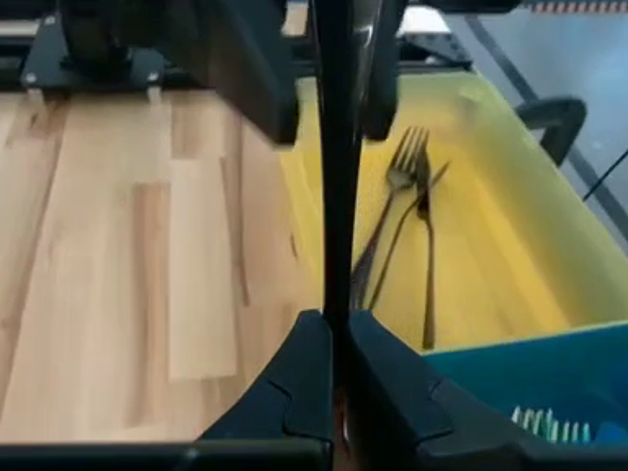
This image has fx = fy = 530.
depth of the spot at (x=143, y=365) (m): 0.32
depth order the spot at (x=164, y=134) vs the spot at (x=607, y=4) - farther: spot at (x=607, y=4)
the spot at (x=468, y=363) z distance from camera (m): 0.29
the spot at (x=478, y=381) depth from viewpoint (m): 0.31
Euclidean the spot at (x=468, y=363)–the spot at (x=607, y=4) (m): 3.06
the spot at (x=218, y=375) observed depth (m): 0.32
